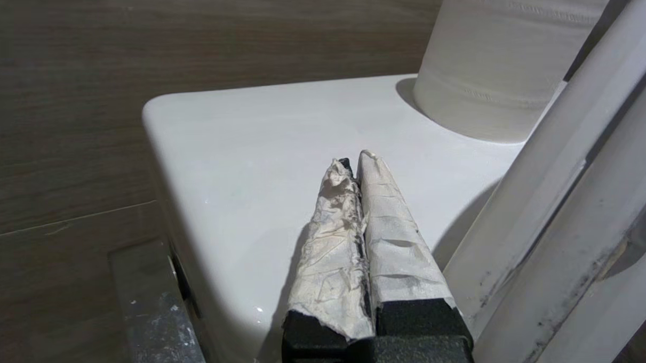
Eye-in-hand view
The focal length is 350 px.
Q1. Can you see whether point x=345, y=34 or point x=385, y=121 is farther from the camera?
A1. It would be point x=345, y=34.

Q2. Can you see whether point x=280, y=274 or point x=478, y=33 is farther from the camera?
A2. It would be point x=478, y=33.

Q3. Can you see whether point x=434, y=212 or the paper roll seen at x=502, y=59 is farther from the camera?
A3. It would be the paper roll seen at x=502, y=59.

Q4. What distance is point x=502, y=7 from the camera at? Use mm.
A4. It's 185 mm away.

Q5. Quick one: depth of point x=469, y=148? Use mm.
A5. Approximately 209 mm.

